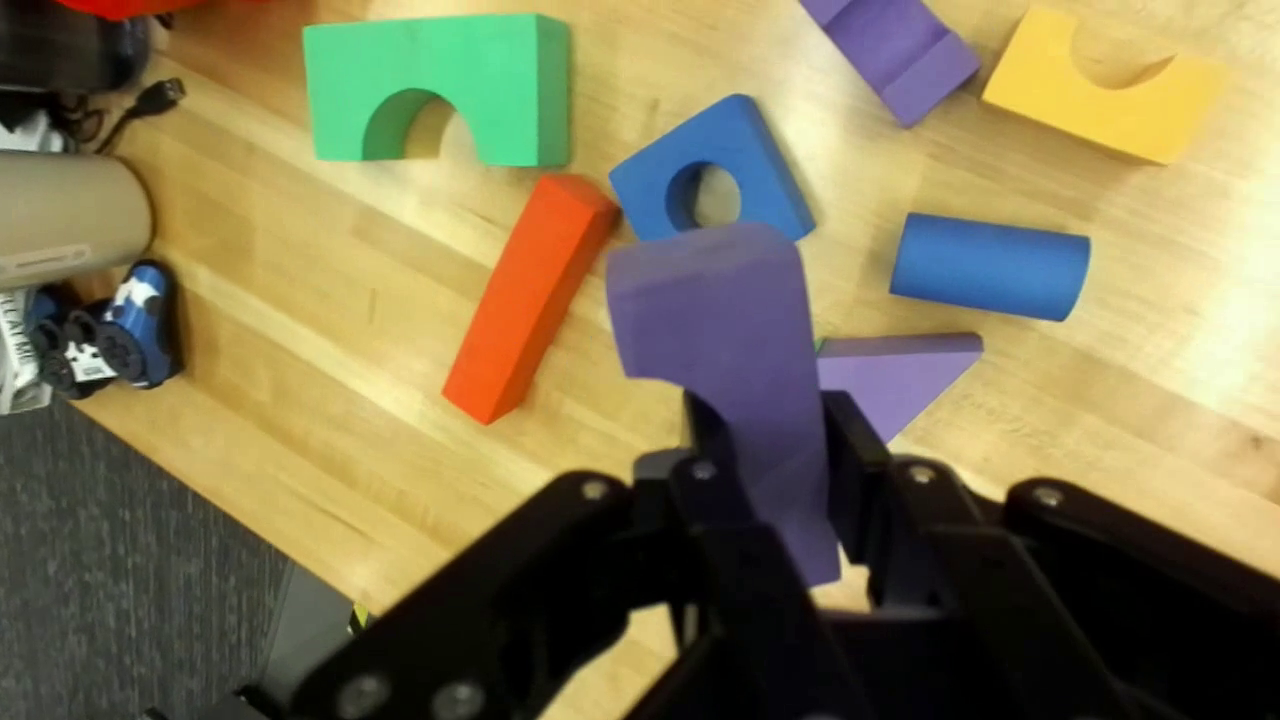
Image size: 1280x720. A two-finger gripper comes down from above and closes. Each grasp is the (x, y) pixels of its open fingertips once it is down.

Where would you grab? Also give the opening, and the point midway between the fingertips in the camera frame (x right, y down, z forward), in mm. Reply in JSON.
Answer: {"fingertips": [[981, 320], [985, 202]], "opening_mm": 55, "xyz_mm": [160, -46, 342]}

